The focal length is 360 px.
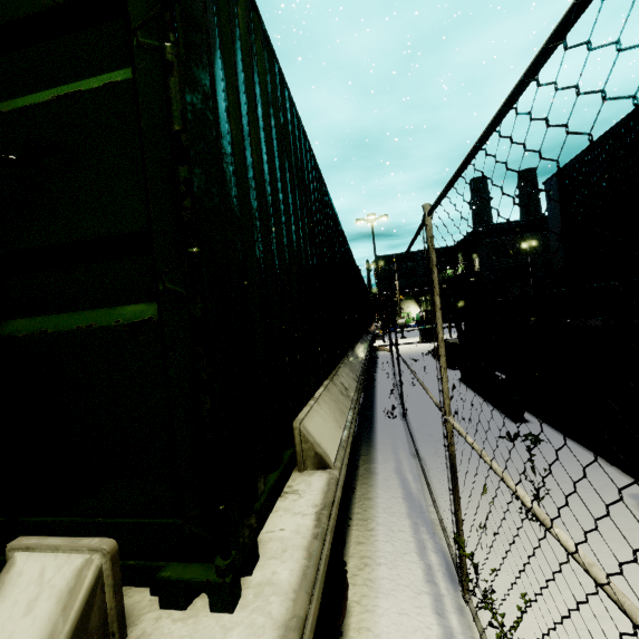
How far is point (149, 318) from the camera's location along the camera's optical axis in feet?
3.41

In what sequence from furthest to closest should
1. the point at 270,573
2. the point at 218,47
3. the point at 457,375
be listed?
the point at 457,375
the point at 218,47
the point at 270,573

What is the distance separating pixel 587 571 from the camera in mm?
1119

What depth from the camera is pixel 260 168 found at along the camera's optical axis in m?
1.87

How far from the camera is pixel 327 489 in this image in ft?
5.26

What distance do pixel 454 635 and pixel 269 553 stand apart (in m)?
2.20

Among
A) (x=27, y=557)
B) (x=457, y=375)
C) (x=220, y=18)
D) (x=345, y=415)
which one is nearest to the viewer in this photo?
(x=27, y=557)

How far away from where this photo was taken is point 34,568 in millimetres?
860

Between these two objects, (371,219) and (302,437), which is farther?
(371,219)

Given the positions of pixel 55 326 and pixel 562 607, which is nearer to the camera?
pixel 55 326

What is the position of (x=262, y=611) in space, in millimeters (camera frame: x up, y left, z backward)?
(-783, 153, -934)

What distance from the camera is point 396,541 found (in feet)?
11.4

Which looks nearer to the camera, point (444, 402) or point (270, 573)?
point (270, 573)

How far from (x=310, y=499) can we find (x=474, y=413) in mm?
7489

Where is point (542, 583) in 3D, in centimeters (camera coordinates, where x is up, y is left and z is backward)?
(-220, -184, -299)

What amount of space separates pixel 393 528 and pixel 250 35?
166 inches

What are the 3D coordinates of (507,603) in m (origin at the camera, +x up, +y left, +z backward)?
(-2.23, -1.47, -2.81)

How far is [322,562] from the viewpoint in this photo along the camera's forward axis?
1263 millimetres

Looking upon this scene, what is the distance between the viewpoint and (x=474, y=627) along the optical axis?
253 centimetres

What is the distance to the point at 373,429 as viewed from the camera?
688cm

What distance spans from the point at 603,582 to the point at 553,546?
3.08 meters

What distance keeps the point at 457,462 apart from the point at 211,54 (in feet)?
19.1

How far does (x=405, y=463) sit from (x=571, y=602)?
2.67 metres
